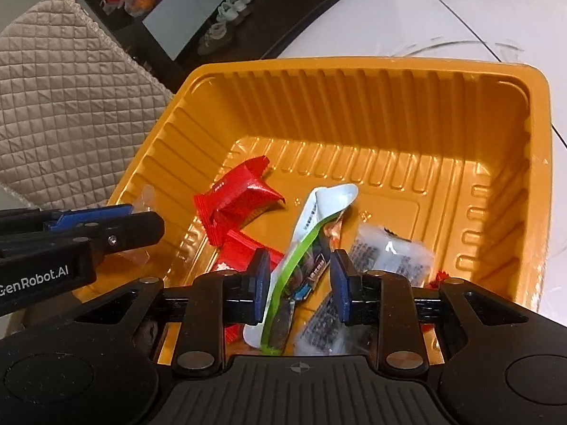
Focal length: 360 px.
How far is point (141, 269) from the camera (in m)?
0.249
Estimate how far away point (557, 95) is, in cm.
22.1
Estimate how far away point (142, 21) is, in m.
1.695
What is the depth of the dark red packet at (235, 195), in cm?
26.2
